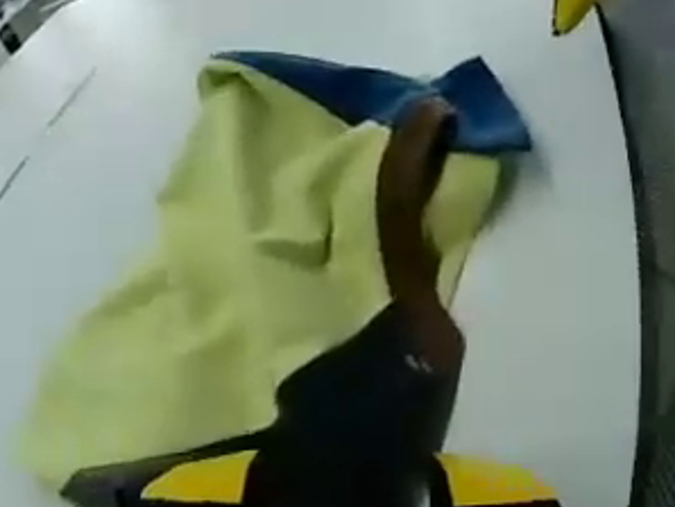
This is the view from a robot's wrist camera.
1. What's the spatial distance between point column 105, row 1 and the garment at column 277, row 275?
36.2in
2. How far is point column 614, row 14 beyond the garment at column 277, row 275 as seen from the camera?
3.2in
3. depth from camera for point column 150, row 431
7.2in
